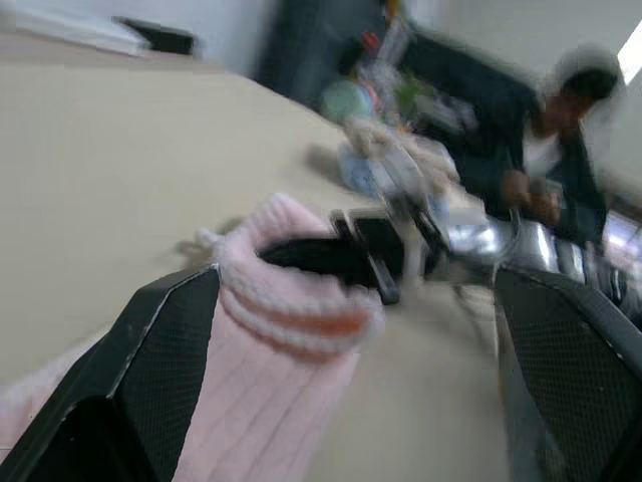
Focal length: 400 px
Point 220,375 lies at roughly 206mm from the camera.
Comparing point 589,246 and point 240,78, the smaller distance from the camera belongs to point 589,246.
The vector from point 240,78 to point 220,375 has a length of 786mm.
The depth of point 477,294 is 418mm.
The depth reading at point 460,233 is 303mm.
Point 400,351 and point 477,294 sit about 172mm from each other.
